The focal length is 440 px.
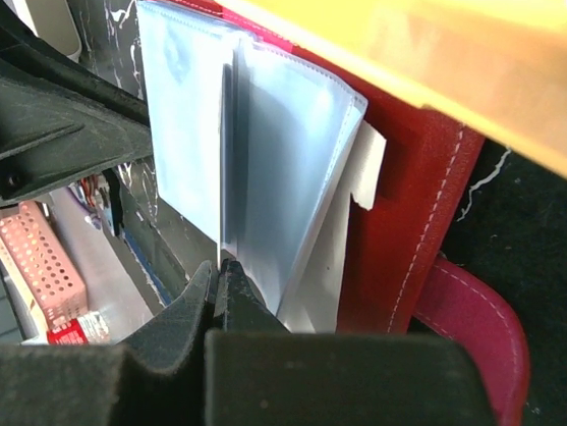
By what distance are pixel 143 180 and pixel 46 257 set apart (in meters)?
0.549

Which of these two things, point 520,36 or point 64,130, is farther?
point 64,130

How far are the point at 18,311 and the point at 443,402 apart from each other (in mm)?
2732

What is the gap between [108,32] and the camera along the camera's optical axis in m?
0.249

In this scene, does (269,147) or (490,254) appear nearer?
(490,254)

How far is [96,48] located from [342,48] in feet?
0.872

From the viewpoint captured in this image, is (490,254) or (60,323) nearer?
(490,254)

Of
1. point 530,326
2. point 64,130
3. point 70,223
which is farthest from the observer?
point 70,223

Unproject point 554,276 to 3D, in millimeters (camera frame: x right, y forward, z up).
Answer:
(55, 95, -13)

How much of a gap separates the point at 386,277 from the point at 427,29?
75mm

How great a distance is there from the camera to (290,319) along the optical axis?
0.526ft

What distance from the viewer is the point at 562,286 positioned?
0.094 metres

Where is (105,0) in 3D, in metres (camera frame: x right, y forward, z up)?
(-0.099, 0.237, 0.118)

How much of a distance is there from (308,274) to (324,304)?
0.035 ft

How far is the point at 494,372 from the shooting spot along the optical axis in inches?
4.19

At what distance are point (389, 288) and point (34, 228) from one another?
78.2 centimetres

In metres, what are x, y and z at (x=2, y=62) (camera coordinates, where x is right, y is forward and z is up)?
(-0.123, 0.181, 0.066)

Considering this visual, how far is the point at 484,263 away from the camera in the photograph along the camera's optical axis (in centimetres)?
10.7

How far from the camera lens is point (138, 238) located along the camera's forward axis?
355 millimetres

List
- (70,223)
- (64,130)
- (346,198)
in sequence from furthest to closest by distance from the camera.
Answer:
(70,223) → (64,130) → (346,198)

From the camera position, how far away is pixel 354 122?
11.2 cm

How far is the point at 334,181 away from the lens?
0.123m

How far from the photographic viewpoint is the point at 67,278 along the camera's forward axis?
0.718 meters
